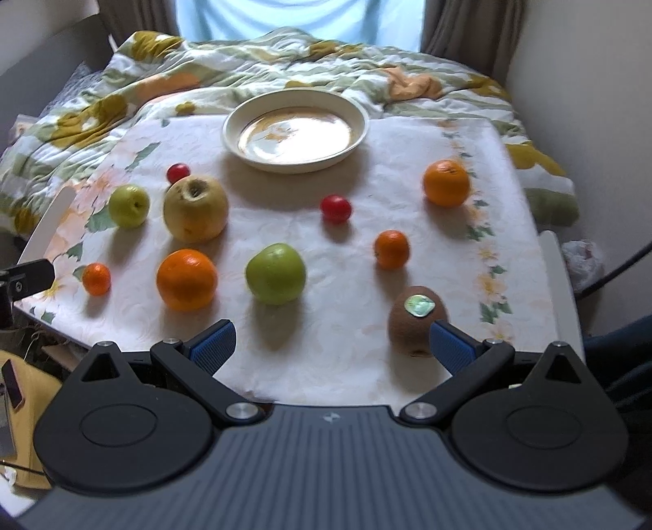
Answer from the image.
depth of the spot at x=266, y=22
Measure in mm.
1204 mm
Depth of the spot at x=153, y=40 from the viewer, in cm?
81 cm
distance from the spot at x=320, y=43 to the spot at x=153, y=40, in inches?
27 in
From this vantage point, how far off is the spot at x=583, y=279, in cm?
57 cm
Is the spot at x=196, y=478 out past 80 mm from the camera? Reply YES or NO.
NO
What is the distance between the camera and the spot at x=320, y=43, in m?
1.02 m
